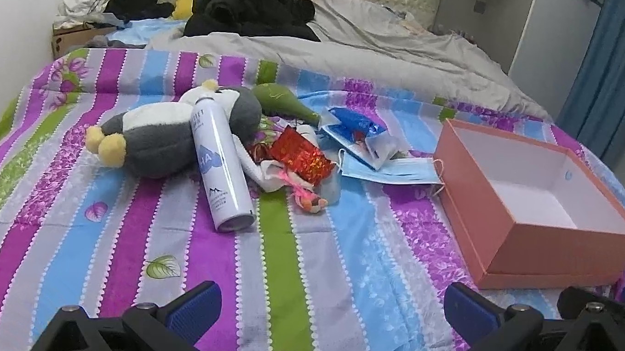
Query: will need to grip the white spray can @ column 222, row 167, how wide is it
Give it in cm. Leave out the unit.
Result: 6.0
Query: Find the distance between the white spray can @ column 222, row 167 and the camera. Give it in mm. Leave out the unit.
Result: 466
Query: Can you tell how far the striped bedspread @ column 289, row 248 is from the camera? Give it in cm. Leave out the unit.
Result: 46.3
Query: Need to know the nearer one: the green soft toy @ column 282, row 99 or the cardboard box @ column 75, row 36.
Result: green soft toy
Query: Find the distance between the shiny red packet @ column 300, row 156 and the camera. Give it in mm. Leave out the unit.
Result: 562
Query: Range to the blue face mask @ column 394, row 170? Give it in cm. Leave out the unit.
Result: 62.6
